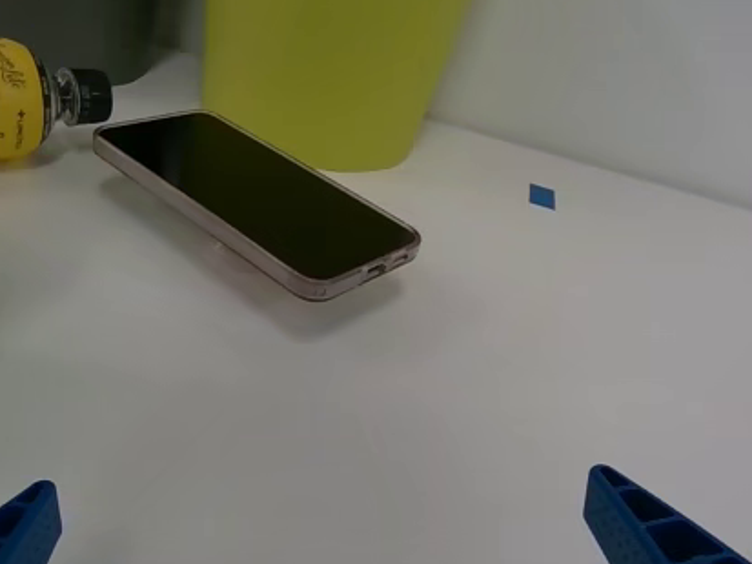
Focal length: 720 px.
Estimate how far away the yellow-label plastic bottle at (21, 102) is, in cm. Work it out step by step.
Real span ≈ 5.7 cm
Opposite edges: (18, 43), (24, 154)
Span in the image = √((24 - 18)² + (154 - 43)²) = 111 px
Distance from the camera = focal length × real span / span in the image = 720 × 5.7 / 111 = 37.0 cm
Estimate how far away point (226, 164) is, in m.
0.362
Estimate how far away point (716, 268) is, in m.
0.478
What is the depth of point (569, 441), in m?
0.297
